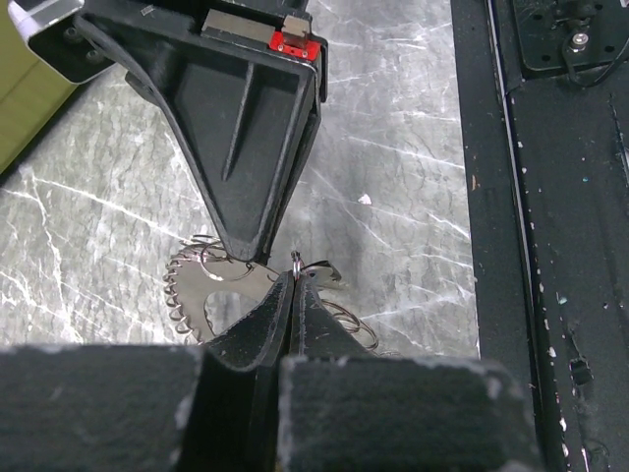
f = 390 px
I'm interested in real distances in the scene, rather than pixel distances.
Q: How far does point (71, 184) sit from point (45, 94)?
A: About 0.092 metres.
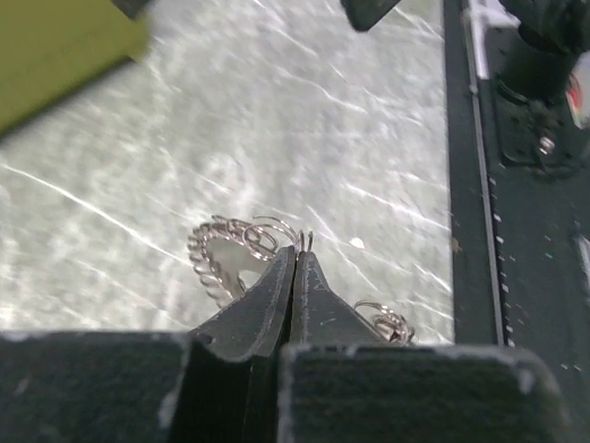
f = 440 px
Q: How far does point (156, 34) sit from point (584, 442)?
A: About 0.558 metres.
